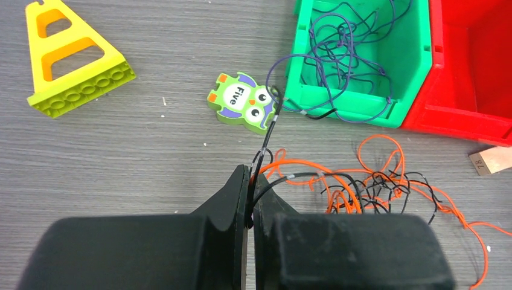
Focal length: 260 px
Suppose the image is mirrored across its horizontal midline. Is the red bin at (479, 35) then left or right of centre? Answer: Right
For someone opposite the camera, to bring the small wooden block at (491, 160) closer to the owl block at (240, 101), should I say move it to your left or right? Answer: Right
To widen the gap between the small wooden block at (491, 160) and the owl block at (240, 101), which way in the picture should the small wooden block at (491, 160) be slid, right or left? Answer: Right
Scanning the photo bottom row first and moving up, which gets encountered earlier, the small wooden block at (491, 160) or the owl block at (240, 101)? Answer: The small wooden block
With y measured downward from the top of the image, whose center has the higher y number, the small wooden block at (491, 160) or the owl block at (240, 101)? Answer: The small wooden block
